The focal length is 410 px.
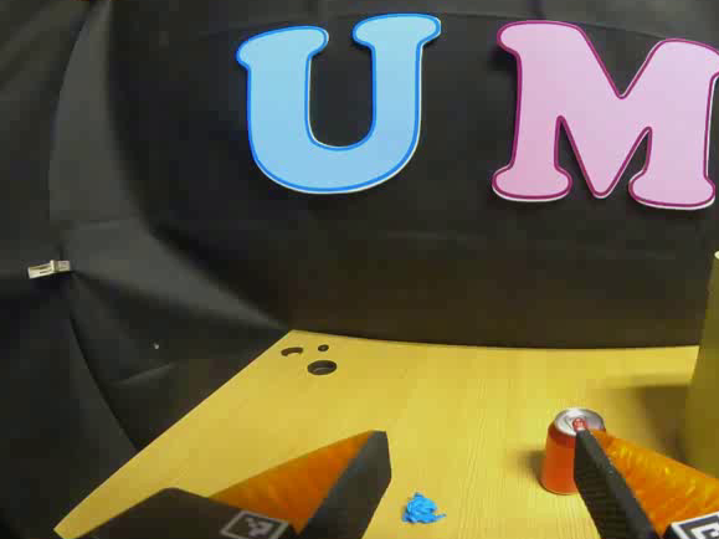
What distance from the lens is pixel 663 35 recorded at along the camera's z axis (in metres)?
0.37

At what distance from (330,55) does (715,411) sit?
2.465ft

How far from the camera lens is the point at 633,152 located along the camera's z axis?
45.5 centimetres

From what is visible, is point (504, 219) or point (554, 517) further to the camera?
point (504, 219)

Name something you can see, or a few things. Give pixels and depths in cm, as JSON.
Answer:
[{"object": "wooden table", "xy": [462, 399], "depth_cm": 57.5}, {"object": "orange pop can", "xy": [564, 448], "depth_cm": 31.6}, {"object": "blue crumpled paper", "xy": [422, 511], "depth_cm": 35.0}]

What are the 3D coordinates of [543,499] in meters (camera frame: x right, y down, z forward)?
(0.176, 0.296, 0.345)

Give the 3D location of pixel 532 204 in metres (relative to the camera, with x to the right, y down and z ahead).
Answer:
(0.251, -0.111, 0.549)

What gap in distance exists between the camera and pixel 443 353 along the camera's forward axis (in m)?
0.73

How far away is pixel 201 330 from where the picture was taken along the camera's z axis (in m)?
0.82

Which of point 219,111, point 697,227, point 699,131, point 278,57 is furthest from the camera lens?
point 219,111

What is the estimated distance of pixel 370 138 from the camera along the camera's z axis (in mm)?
581

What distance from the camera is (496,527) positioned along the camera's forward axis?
32.3cm

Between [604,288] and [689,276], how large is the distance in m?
0.15

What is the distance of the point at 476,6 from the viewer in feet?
1.52

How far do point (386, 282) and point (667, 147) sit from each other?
0.52m

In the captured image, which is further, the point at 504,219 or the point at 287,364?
the point at 287,364

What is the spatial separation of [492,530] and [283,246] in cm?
59.6

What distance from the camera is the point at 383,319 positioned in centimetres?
74.7
